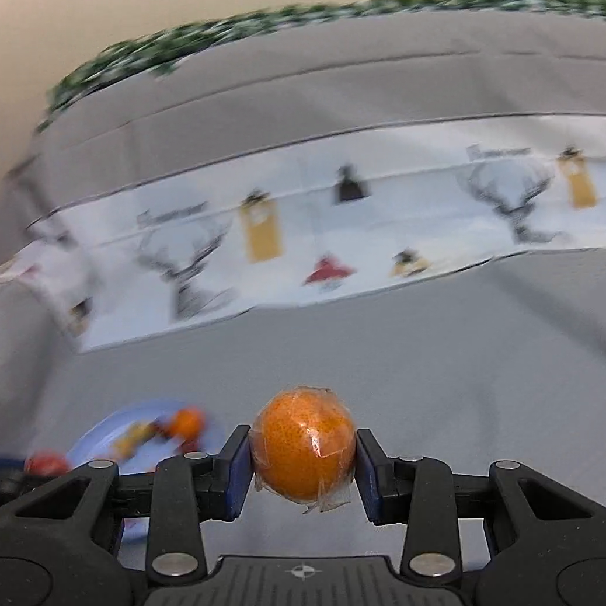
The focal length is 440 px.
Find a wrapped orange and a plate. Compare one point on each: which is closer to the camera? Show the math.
Wrapped orange: pixel (302, 450), depth ≈ 12.1 cm
Plate: pixel (98, 431), depth ≈ 48.0 cm
Compare the depths: 12.1 < 48.0
Answer: wrapped orange
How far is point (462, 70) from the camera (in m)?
0.637
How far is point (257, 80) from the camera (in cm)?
66.6
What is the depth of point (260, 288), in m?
0.716
